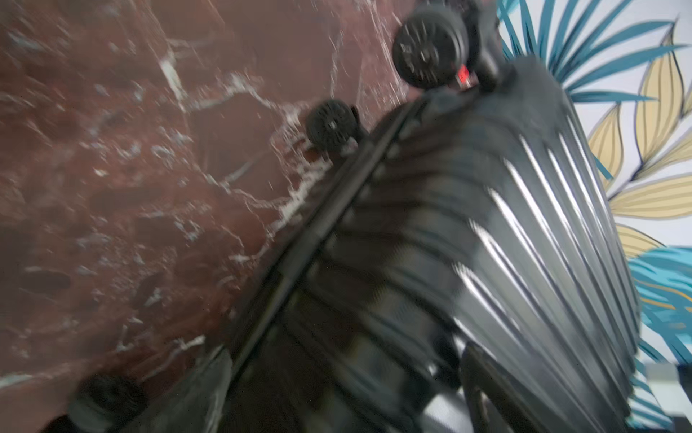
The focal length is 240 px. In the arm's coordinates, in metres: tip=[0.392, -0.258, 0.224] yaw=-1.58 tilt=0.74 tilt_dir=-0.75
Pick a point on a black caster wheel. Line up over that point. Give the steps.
Black caster wheel: pixel (109, 400)
Going straight down, the gripper lands at: (248, 273)
Error right in the picture ~ -0.108 m
Error up in the picture ~ -0.086 m
Picture right, in the arm's axes = (cos(yaw), sin(yaw)) = (cos(-1.58), sin(-1.58)) = (-0.009, -1.000)
Picture up, in the arm's axes = (-sin(yaw), cos(yaw)) = (1.000, -0.009)
Move = error right * picture right + error up * picture up = -0.108 * (-0.009, -1.000) + (-0.086) * (1.000, -0.009) = (-0.085, 0.109) m
Target = tip + move = (0.392, -0.258) + (-0.085, 0.109) = (0.307, -0.149) m
Length of the move = sqrt((-0.085)**2 + 0.109**2) = 0.138 m
Already lined up (within 0.02 m)? 0.138 >= 0.02, so no
